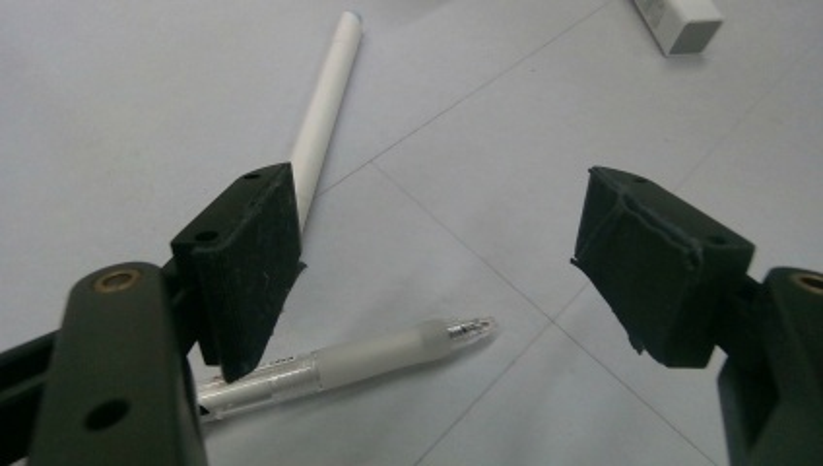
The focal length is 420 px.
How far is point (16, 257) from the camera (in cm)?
15.0
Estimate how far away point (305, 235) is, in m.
0.154
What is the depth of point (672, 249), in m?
0.075
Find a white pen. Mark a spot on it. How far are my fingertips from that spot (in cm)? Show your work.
Where the fingertips would meet: at (429, 214), depth ~ 10.8 cm
White pen: at (325, 107), depth ~ 17.8 cm
Ahead = object depth - fingertip depth = 17.8 - 10.8 = 7.0 cm
Right of the fingertips ~ -4.1 cm
Down from the fingertips ~ -4.8 cm
Total distance = sqrt(ahead**2 + right**2 + down**2) = sqrt(7.0**2 + (-4.1)**2 + (-4.8)**2) = 9.4 cm
